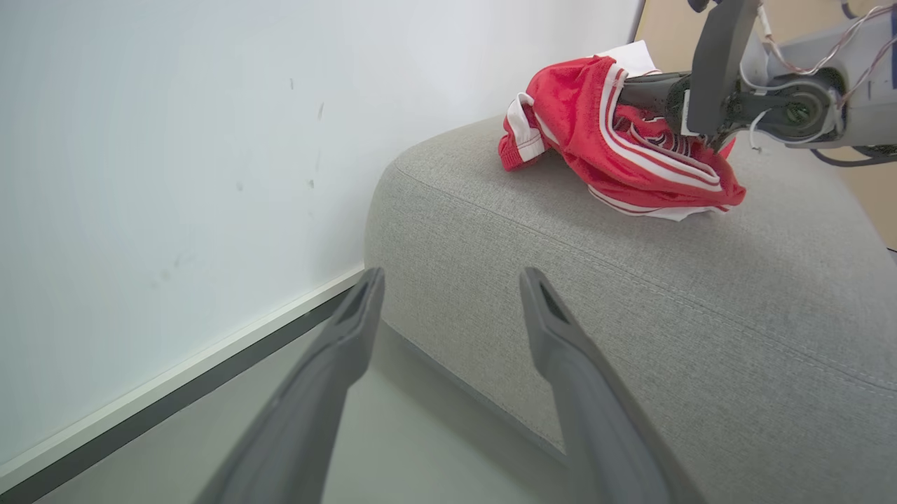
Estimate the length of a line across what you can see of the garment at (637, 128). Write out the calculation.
Physical span ~ 17.2 cm
Edges: (527, 88), (727, 162)
Span in pixels = sqrt((727 - 527)**2 + (162 - 88)**2) = 213 px
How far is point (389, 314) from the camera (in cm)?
44.2
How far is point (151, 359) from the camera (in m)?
0.389
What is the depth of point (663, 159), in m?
0.250
